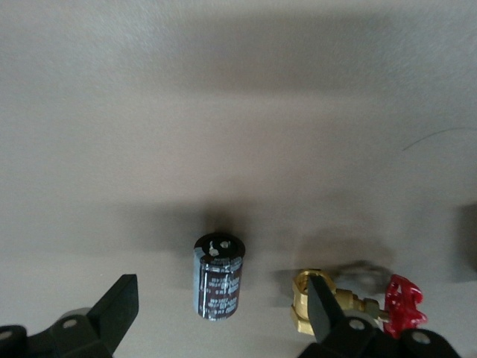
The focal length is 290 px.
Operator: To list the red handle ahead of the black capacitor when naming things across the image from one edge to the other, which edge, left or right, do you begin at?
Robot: right
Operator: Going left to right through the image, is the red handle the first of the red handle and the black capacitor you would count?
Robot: no
